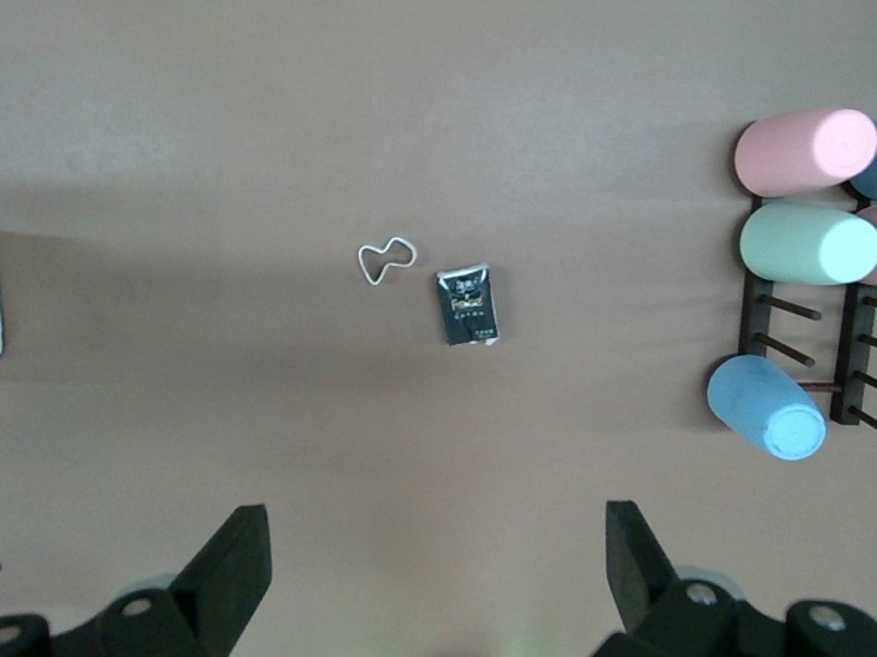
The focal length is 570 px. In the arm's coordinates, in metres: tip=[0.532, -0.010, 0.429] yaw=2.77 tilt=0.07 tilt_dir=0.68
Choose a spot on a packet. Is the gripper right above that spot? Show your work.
Packet: pixel (473, 307)
Spot straight below the gripper: (474, 294)
Gap right in the image ≈ -0.001 m
Gap up in the image ≈ -0.013 m
Image right, in the arm's axes = (cos(yaw), sin(yaw)) = (cos(2.77), sin(2.77)) = (-0.932, 0.363)
Image up, in the arm's axes = (-sin(yaw), cos(yaw)) = (-0.363, -0.932)
Move = gap right × image right + gap up × image up = -0.001 × (-0.932, 0.363) + (-0.013) × (-0.363, -0.932) = (0.006, 0.012) m
New position = tip + move = (0.532, -0.010) + (0.006, 0.012) = (0.538, 0.002) m
Length of the move = √(0.006² + 0.012²) = 0.013 m
Lined up (within 0.02 m)? 0.013 < 0.02, so yes
